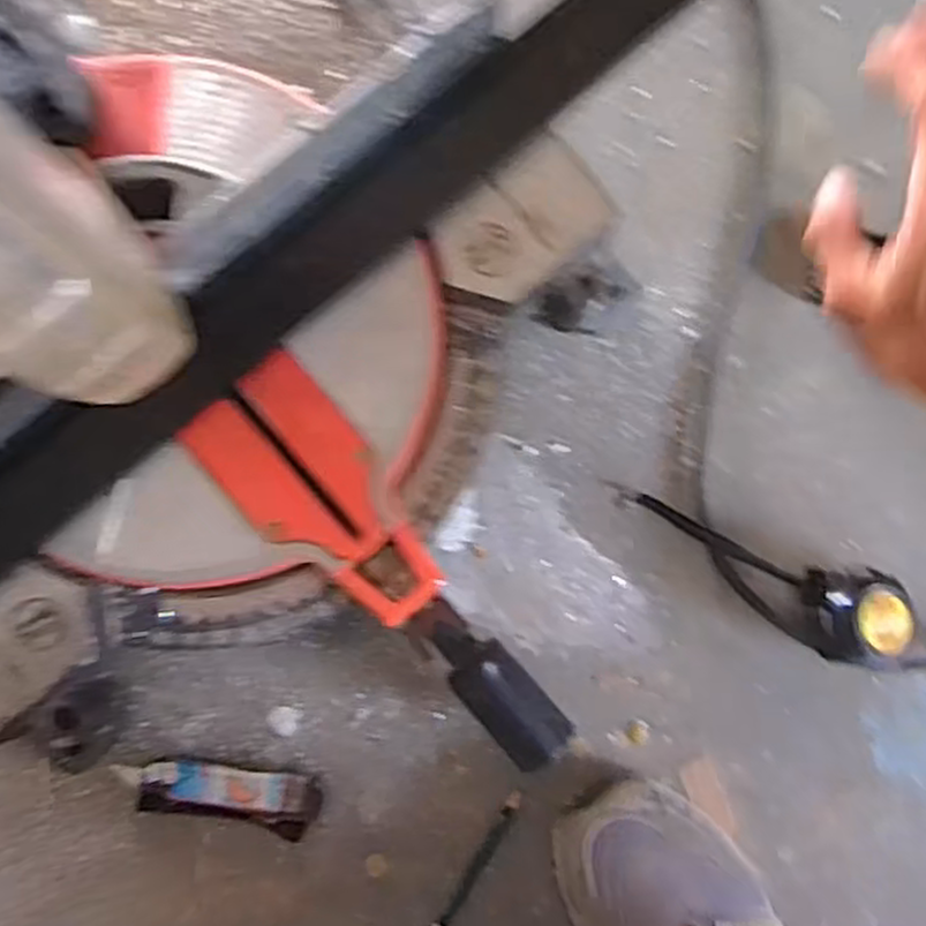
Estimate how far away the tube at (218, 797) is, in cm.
54.3
